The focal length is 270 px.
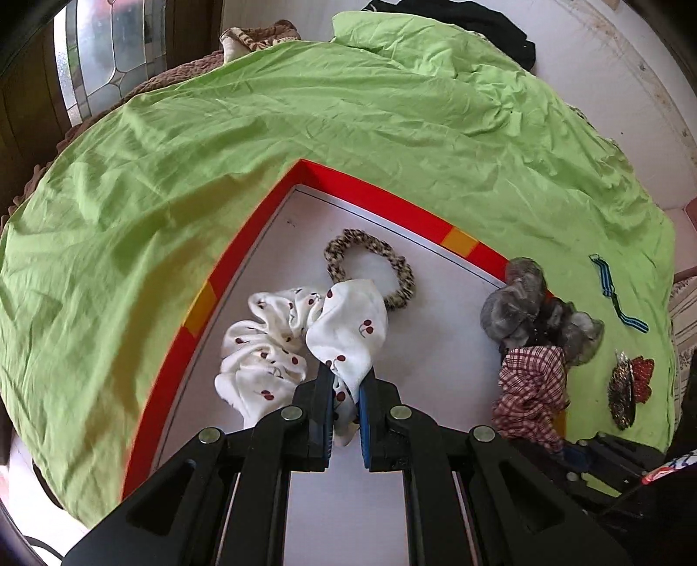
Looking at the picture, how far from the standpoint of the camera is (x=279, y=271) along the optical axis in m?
0.158

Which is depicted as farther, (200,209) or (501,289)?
(501,289)

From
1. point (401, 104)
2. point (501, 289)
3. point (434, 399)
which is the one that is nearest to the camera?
point (434, 399)

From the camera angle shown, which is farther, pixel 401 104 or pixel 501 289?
pixel 401 104

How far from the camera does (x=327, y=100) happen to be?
0.280 meters

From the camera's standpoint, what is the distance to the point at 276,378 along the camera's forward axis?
0.098 metres

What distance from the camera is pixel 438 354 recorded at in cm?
16.3

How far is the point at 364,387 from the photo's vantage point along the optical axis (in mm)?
92

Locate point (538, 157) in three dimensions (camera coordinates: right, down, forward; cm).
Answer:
(37.4, -26.0, 37.3)

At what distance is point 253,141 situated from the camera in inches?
7.81

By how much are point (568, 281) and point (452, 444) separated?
0.335m

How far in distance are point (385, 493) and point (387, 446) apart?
8.0 centimetres

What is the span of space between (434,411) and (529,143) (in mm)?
514

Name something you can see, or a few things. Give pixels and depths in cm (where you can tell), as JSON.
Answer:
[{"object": "wrinkly lime green sheet", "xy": [174, 173], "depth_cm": 16.0}, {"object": "leopard scrunchie", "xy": [370, 270], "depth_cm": 17.3}, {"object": "blue striped ribbon", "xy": [605, 277]}, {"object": "white cherry scrunchie", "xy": [279, 348], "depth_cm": 10.4}, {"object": "tray", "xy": [244, 257], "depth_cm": 15.1}]

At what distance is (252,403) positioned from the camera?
91mm

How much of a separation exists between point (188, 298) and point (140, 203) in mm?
85

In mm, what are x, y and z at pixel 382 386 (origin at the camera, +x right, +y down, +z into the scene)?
(13, 36, 95)

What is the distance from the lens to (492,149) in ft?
1.199
